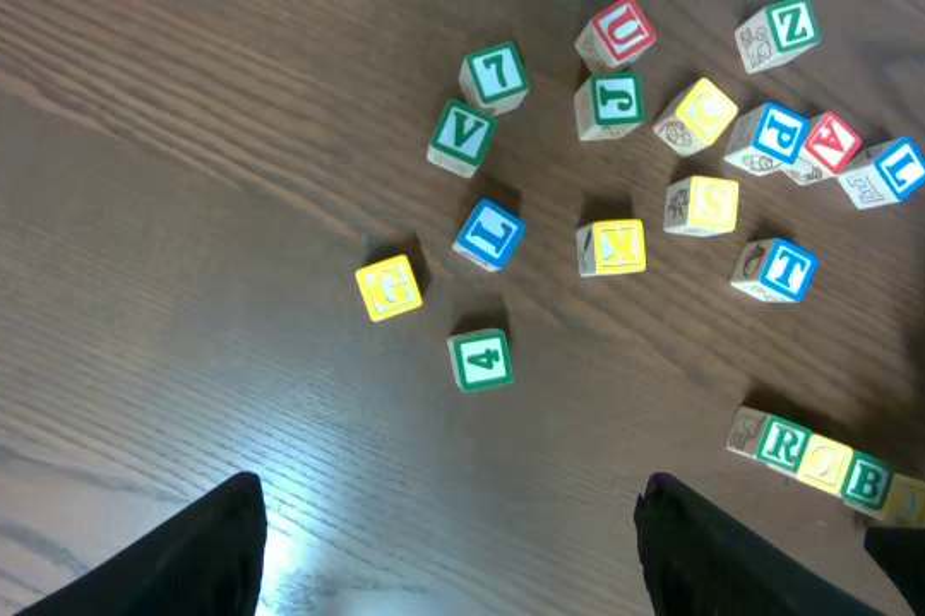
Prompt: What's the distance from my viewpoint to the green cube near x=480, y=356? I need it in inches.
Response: roughly 12.4 inches

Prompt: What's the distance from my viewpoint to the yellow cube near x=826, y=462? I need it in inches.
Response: roughly 13.2 inches

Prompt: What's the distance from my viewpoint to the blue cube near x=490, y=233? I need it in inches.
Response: roughly 12.4 inches

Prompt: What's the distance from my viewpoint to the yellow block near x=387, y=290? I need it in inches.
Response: roughly 12.2 inches

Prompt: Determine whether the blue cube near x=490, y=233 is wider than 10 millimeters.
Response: yes

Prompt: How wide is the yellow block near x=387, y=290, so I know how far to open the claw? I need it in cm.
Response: roughly 3.0 centimeters

